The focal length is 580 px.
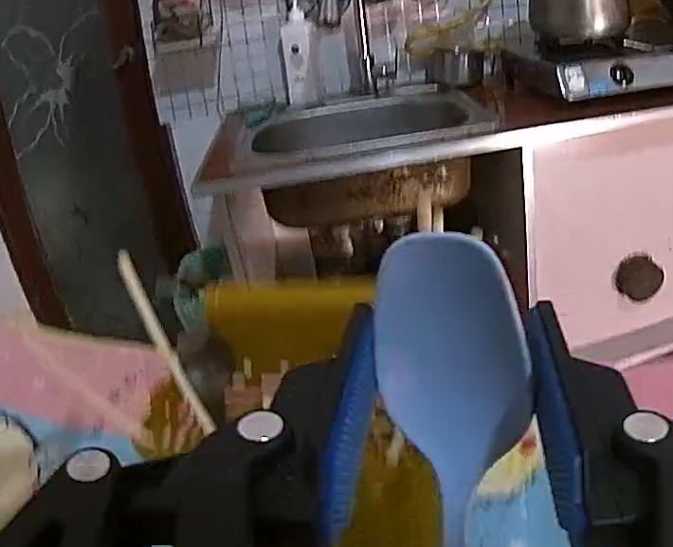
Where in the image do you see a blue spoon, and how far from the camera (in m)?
(452, 349), 0.111 m

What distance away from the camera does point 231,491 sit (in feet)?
0.235

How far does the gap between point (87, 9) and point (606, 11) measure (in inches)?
52.63

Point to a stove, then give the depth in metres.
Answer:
(647, 64), 1.038 metres

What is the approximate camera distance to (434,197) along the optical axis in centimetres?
115.3

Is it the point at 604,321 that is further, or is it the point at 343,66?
the point at 343,66

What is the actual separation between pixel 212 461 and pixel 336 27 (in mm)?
1476

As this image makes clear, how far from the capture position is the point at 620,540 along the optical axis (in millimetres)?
66

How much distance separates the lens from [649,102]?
1033 millimetres

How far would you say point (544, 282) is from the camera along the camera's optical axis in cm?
123.4

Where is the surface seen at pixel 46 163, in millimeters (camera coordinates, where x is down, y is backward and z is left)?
(-284, -1588, 884)

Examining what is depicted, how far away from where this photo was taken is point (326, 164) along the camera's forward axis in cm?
100.8

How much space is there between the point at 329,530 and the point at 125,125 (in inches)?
64.79

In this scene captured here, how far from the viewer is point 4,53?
1.426 metres

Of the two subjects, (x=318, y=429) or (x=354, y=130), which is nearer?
(x=318, y=429)

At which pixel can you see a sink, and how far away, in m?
[352, 120], 1.246 m

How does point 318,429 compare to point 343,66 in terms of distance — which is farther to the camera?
point 343,66

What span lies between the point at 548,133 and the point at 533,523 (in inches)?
33.37

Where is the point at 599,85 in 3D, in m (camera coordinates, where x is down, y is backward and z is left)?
(-0.370, -1.043, -0.524)

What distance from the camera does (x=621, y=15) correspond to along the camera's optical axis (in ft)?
3.562
